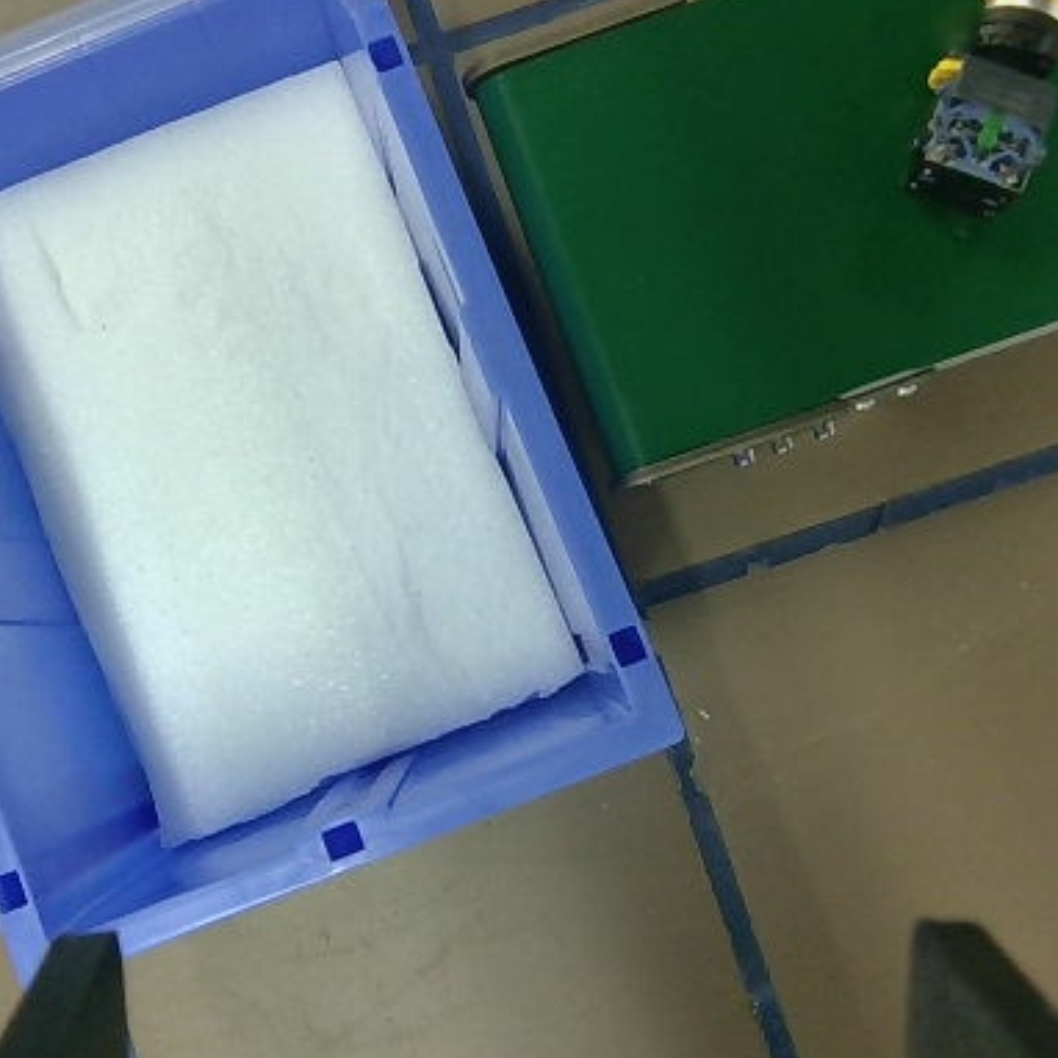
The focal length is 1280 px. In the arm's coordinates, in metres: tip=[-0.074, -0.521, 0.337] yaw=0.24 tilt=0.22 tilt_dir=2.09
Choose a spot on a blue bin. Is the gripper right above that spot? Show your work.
Blue bin: at (51, 785)
Going straight down, the gripper lands at: (497, 779)
Offset right in the image ≈ -0.140 m
Offset up in the image ≈ -0.006 m
Image right, in the arm's axes = (cos(yaw), sin(yaw)) = (cos(0.24), sin(0.24)) = (0.971, 0.238)
Image up, in the arm's axes = (-sin(yaw), cos(yaw)) = (-0.238, 0.971)
Move = offset right · image right + offset up · image up = -0.140 · (0.971, 0.238) + (-0.006) · (-0.238, 0.971) = (-0.135, -0.039) m
New position = tip + move = (-0.074, -0.521) + (-0.135, -0.039) = (-0.209, -0.560) m
Length of the move = √((-0.135)² + (-0.039)²) = 0.141 m
Lined up (within 0.02 m)? 0.141 ≥ 0.02, so no
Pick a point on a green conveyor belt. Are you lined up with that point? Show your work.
Green conveyor belt: at (704, 159)
Going straight down, the gripper lands at: (497, 779)
Offset right in the image ≈ 0.075 m
Offset up in the image ≈ 0.201 m
Image right, in the arm's axes = (cos(yaw), sin(yaw)) = (cos(0.24), sin(0.24)) = (0.971, 0.238)
Image up, in the arm's axes = (-sin(yaw), cos(yaw)) = (-0.238, 0.971)
Move = offset right · image right + offset up · image up = 0.075 · (0.971, 0.238) + 0.201 · (-0.238, 0.971) = (0.025, 0.213) m
New position = tip + move = (-0.074, -0.521) + (0.025, 0.213) = (-0.049, -0.308) m
Length of the move = √(0.025² + 0.213²) = 0.214 m
Lined up (within 0.02 m)? 0.214 ≥ 0.02, so no
